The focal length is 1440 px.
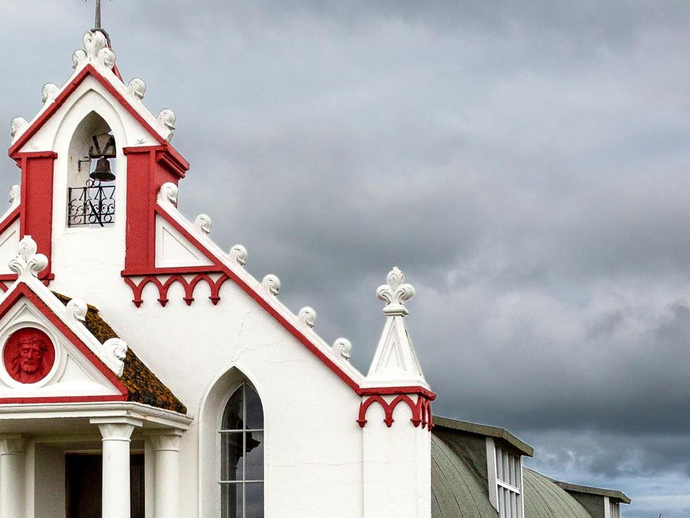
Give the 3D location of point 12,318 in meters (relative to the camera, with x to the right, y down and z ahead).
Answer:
(-3.50, 0.61, 14.98)

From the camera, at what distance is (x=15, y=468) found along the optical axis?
1554 centimetres

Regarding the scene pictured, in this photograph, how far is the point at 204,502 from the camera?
52.3 ft

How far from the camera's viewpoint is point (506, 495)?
2119cm

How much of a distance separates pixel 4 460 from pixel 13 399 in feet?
3.75

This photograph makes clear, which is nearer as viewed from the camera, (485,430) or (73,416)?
(73,416)

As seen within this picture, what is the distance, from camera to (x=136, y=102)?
17.0 m

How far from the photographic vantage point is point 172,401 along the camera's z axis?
15.8 metres

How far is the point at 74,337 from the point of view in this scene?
14742mm

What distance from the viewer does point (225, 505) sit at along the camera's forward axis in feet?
53.0

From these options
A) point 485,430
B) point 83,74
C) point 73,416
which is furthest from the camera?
point 485,430

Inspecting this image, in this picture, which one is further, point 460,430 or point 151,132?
point 460,430

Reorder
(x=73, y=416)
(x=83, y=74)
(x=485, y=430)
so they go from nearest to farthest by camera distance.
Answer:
(x=73, y=416), (x=83, y=74), (x=485, y=430)

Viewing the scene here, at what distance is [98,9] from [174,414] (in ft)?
18.3

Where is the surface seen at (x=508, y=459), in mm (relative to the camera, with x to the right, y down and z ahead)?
(2411, 2981, 21621)

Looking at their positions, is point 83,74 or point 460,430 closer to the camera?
point 83,74

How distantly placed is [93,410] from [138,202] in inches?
126

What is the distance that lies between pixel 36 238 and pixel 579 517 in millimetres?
13262

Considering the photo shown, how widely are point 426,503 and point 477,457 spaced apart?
4719 mm

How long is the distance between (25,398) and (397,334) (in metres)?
4.08

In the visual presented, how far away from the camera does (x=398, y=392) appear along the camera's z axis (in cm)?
1562

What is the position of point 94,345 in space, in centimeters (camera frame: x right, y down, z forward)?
(-259, 89, 1475)

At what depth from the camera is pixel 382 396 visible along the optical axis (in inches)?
617
